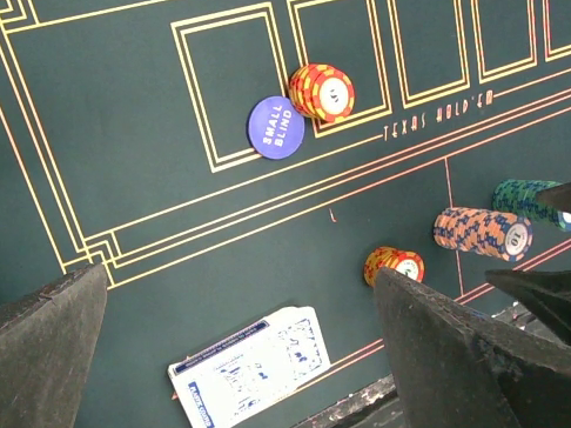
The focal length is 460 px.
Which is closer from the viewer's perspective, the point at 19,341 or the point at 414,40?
the point at 19,341

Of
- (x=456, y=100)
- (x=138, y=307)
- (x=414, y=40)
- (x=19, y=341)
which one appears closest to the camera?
(x=19, y=341)

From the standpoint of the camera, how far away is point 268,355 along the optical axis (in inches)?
14.64

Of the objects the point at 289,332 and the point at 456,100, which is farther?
the point at 456,100

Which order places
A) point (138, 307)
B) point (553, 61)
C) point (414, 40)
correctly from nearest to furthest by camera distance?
point (138, 307)
point (414, 40)
point (553, 61)

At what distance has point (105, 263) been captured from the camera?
0.317 metres

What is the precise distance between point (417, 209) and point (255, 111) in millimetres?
189

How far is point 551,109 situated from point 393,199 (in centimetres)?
21.7

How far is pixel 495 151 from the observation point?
47.5 centimetres

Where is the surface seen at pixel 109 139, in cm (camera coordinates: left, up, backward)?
(12.0, 5.1, -30.5)

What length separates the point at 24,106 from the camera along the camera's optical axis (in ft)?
0.909

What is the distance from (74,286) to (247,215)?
246mm

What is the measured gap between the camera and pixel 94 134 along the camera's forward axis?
300 millimetres

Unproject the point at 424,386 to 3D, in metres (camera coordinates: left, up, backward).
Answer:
(-0.033, -0.041, -0.111)

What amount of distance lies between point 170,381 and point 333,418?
6.90 inches

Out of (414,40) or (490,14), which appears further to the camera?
(490,14)

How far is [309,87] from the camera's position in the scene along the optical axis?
349mm

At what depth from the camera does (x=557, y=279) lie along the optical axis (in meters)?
0.314

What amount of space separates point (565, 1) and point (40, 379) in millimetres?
566

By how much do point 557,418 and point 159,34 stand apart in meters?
0.311

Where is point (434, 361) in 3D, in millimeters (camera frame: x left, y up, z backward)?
(-34, -33, -107)

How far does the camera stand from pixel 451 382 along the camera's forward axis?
0.098 meters

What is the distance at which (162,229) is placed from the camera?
1.091 feet
